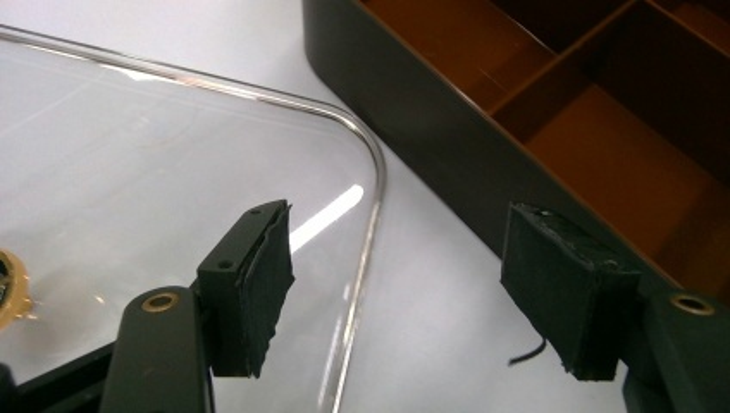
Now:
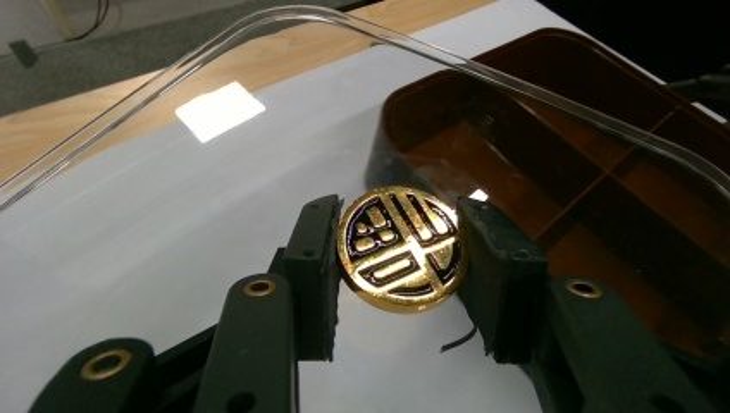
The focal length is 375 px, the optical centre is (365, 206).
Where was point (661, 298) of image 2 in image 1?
[703, 172]
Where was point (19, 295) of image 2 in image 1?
out of view
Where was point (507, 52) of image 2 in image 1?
out of view
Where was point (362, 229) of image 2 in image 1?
moved
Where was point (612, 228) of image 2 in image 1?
[640, 82]
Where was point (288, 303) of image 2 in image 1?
on the gripper
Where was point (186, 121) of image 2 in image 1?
out of view
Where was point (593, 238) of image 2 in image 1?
[613, 101]
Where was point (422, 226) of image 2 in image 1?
moved
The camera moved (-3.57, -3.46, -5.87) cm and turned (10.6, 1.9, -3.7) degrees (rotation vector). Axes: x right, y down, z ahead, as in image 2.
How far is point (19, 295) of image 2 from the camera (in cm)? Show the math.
Match in image 1: out of view, so can't triangulate
Depth by eye ≈ 20.3 cm
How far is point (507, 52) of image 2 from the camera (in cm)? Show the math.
Match in image 1: out of view, so can't triangulate
Depth by eye ≈ 31.8 cm
